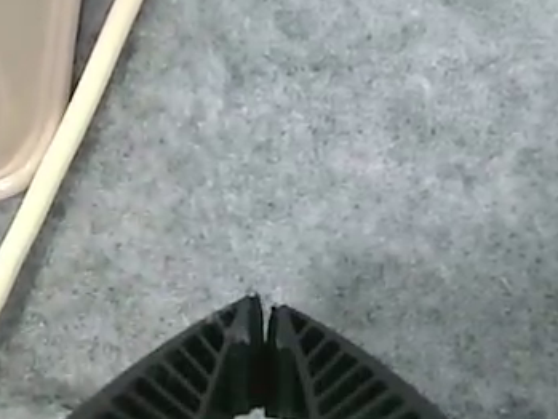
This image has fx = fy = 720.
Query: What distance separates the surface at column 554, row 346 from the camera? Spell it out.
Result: one hundred thirty-six millimetres
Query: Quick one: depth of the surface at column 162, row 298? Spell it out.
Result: one hundred fifty-six millimetres
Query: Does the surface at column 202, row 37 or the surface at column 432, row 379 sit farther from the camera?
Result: the surface at column 202, row 37
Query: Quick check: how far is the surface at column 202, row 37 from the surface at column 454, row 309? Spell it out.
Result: eighty-five millimetres
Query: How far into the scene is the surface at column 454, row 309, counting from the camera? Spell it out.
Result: one hundred forty-two millimetres
